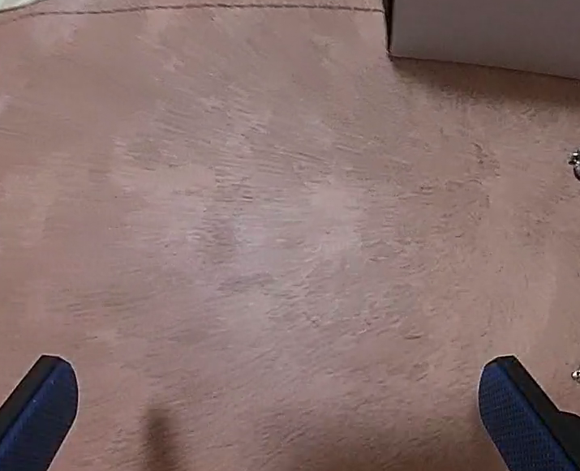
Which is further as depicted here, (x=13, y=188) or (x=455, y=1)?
(x=13, y=188)

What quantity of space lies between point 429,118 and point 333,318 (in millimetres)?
78

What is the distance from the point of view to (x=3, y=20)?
21.3 cm

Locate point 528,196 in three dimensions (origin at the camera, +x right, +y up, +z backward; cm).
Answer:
(8.2, 1.3, -15.7)

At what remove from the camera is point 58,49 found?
0.20 meters

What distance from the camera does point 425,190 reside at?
16.2 centimetres

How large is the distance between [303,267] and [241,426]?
55 millimetres

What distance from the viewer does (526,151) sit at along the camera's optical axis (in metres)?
0.16

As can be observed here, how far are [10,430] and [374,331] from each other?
108 millimetres

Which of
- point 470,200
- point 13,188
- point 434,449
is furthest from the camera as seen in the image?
point 13,188

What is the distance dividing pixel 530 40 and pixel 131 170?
154 millimetres

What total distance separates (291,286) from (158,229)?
2.01 inches

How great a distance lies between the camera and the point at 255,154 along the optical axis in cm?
17.3

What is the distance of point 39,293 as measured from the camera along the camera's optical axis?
16.8 cm

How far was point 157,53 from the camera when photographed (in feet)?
0.63

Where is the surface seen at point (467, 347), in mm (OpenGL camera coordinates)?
(56, -35, -146)

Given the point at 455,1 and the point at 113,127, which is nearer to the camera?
the point at 455,1

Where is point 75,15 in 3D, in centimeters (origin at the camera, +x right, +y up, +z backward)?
(-10.3, 10.5, -20.5)

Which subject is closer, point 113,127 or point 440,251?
point 440,251

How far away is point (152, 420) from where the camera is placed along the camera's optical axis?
0.495 feet

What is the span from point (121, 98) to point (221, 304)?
94 mm

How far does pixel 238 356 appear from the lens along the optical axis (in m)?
0.15

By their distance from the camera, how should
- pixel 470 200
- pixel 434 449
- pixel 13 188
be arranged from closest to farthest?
pixel 434 449 < pixel 470 200 < pixel 13 188
